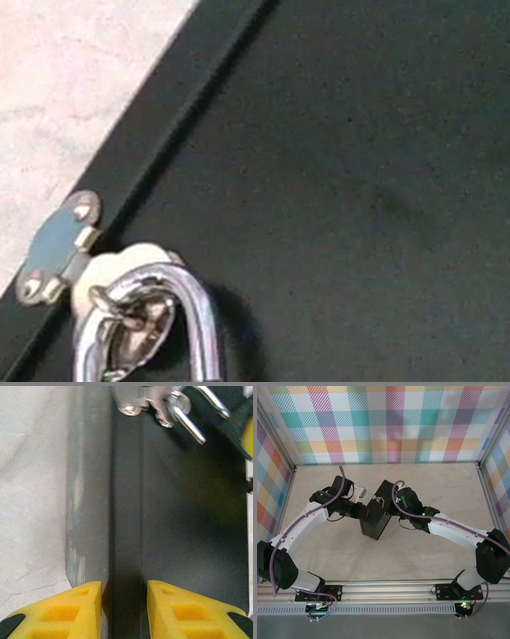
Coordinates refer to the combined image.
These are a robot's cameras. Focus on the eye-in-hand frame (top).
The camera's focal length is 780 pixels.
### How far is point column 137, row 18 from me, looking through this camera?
45.6 cm

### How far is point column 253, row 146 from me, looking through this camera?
12.3 cm

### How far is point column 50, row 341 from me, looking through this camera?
13.0 cm

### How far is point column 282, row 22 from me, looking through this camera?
12.9 cm

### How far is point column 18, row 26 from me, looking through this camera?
52.8 cm

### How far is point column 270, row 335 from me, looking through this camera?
10.9 cm

